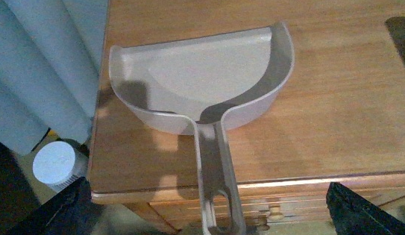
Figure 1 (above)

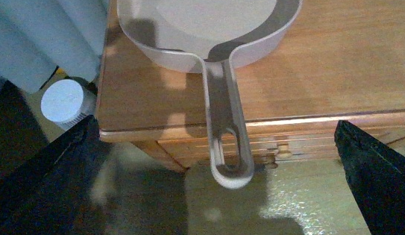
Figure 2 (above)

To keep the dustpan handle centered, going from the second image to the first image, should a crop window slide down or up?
down
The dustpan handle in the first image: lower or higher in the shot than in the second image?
lower
